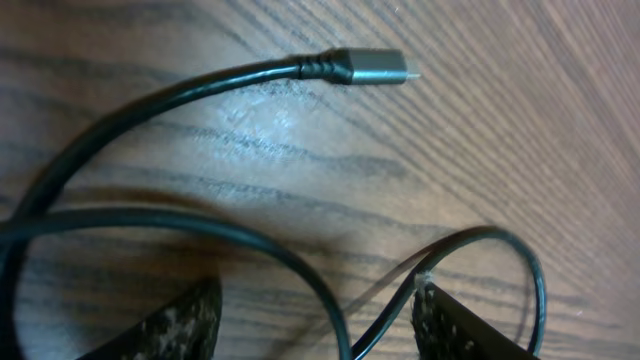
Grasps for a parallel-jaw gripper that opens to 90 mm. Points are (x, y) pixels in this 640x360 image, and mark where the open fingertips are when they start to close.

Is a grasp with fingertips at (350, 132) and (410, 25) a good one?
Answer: Yes

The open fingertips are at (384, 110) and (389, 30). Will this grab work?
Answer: Yes

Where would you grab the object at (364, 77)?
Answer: [[374, 18], [379, 115]]

